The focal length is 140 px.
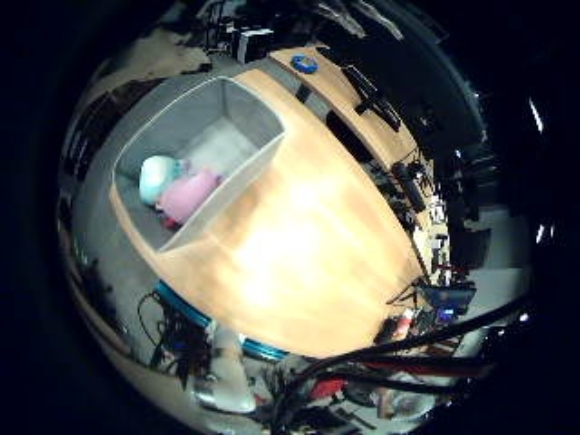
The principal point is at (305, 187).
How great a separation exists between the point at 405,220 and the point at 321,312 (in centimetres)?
161.1

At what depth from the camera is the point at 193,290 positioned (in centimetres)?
26.6

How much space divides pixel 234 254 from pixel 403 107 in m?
0.83

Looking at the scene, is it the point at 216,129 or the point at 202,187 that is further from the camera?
the point at 216,129

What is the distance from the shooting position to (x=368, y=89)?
1.814 feet

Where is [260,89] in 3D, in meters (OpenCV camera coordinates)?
(-0.167, -0.438, 0.421)

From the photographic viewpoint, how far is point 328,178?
0.48m

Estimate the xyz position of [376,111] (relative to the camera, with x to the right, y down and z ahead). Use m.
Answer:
(0.379, -0.469, 0.567)

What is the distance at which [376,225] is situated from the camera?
0.55 metres

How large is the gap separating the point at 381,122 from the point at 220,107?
72.1 centimetres

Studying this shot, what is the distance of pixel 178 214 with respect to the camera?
0.680 ft

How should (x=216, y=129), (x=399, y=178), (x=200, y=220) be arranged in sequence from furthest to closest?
(x=399, y=178)
(x=216, y=129)
(x=200, y=220)

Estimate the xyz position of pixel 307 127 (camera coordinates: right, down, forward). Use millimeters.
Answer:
(16, -281, 475)

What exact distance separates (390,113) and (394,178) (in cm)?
39.8

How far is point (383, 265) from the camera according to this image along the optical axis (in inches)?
21.36

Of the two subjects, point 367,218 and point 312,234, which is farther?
point 367,218

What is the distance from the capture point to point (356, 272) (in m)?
0.48

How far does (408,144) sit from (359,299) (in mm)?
912

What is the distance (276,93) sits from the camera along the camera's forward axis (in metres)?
0.45

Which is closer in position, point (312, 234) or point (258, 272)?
point (258, 272)

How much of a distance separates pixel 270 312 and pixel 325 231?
0.32 meters

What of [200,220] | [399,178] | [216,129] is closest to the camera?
[200,220]

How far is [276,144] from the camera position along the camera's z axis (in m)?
0.27
